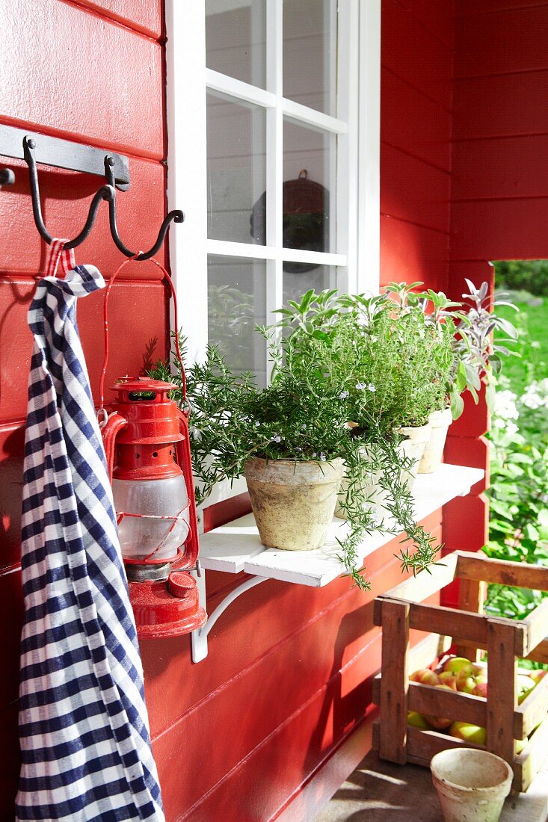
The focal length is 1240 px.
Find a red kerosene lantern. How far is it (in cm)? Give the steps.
Position in the image: (154, 506)
Edges: (139, 377), (169, 634)
Size in pixels = sqrt((169 - 139)**2 + (634 - 377)**2) = 259 px
Actual size ~ 26.1 cm
Depth = focal length * actual size / size in pixels = 1240 * 26.1 / 259 = 125.0 cm
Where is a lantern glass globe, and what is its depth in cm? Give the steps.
Position in the image: (152, 517)
Edges: (152, 479), (152, 559)
Size in pixels = 559 - 479 = 80 px
Actual size ~ 8.1 cm
Depth = focal length * actual size / size in pixels = 1240 * 8.1 / 80 = 125.5 cm
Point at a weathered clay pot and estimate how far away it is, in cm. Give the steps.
Position in the image: (293, 501)
Edges: (285, 459), (302, 550)
Size in pixels = sqrt((302 - 285)**2 + (550 - 459)**2) = 93 px
Actual size ~ 10.7 cm
Depth = focal length * actual size / size in pixels = 1240 * 10.7 / 93 = 142.7 cm
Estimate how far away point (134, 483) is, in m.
1.244
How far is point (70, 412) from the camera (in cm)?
115.3
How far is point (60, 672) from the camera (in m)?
1.147
